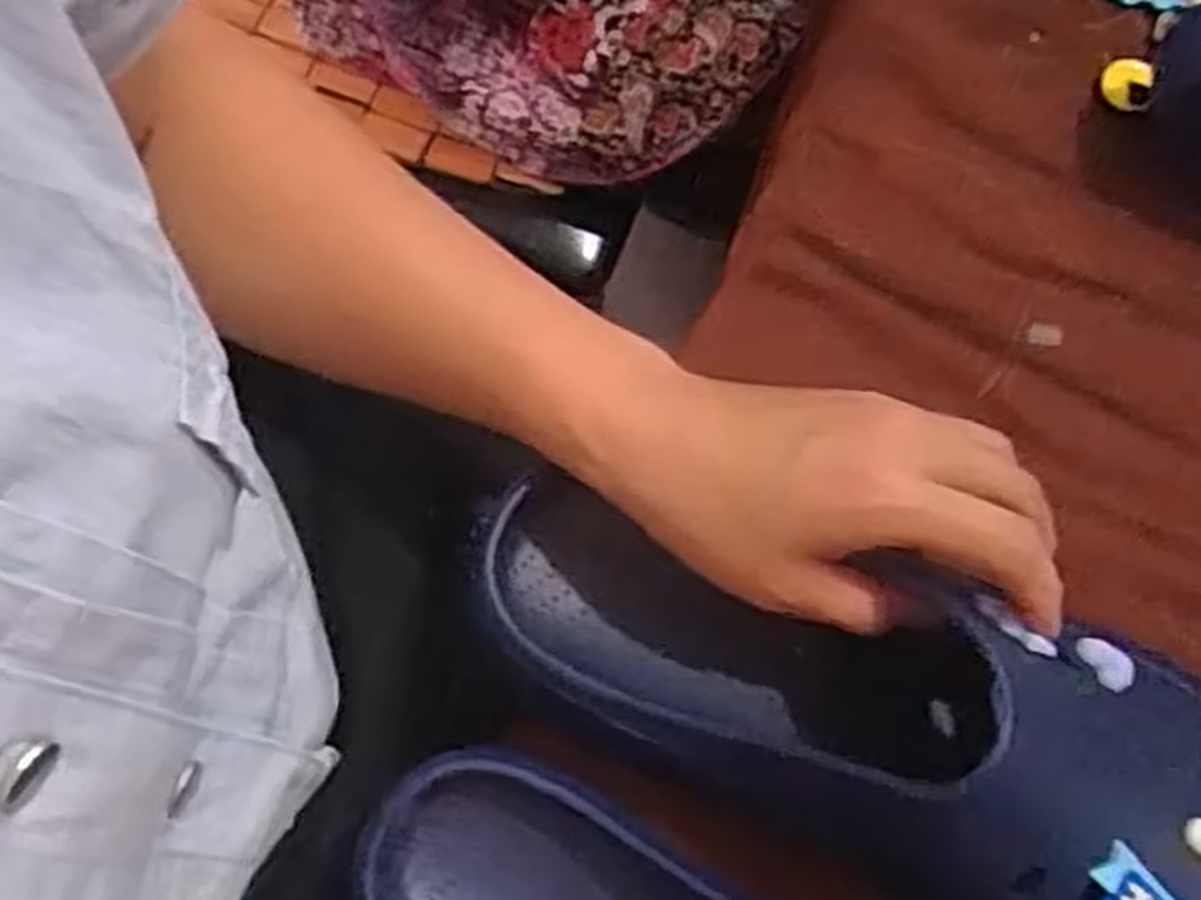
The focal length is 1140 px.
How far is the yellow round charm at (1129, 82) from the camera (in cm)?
48.8
